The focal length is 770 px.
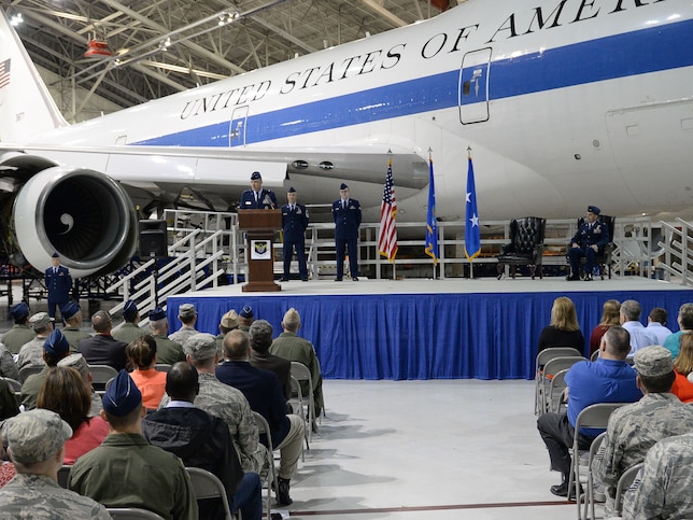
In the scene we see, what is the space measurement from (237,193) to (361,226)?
2117 millimetres

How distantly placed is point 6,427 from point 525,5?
885cm

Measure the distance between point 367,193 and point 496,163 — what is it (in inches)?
92.8

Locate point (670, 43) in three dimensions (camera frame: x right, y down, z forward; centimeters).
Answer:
(345, -230, 811)

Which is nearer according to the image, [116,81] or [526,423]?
[526,423]

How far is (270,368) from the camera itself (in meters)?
4.63

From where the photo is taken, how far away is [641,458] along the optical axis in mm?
3041

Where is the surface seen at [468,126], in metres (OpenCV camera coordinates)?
(1.59, -1.73, 9.92)

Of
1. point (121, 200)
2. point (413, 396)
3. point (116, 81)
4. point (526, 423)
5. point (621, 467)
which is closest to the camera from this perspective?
point (621, 467)

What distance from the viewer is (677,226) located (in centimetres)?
1452

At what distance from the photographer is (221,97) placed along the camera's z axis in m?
14.2

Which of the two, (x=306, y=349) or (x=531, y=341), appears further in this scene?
(x=531, y=341)

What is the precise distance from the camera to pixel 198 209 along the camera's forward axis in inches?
587

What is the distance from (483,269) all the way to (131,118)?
805cm

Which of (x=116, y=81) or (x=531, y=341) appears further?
(x=116, y=81)

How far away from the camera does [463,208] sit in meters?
10.8

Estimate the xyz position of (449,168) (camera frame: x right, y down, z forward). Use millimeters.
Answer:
(1396, -1242, 10385)

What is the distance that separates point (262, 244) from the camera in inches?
348

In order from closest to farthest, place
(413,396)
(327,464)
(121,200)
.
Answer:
(327,464), (413,396), (121,200)

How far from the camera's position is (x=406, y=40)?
11.2 meters

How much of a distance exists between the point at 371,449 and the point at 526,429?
130 cm

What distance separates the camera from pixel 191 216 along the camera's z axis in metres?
15.5

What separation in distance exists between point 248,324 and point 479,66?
5244 mm
